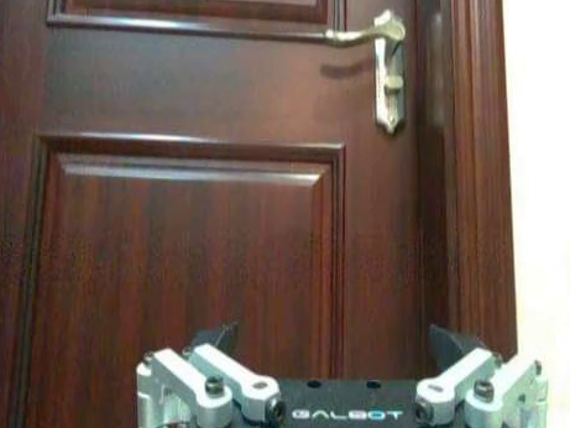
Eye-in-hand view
Operator: How far from the camera would you say point (528, 157) is in cm?
Robot: 49.0 centimetres
Operator: Give the depth of the silver lever handle at (378, 56) relative to the camera. Give it in cm.
Robot: 59.2 centimetres
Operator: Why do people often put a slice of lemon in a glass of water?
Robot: They add it to give the water a fresh, slightly sour taste.
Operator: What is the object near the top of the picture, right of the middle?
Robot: It is a metal lever handle mounted on a long decorative plate.
Operator: So how far away from us is point (476, 272) in this picture in cm?
Robot: 46.5 centimetres
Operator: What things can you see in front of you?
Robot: I can see a dark reddish-brown wooden door with a metal lever handle, its wooden frame, a pale wall and my own gripper.
Operator: How far is point (399, 238) from me, looking through this camera in cm?
Robot: 56.9 centimetres
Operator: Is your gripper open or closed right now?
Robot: My gripper is open, with its two fingers spread wide apart.
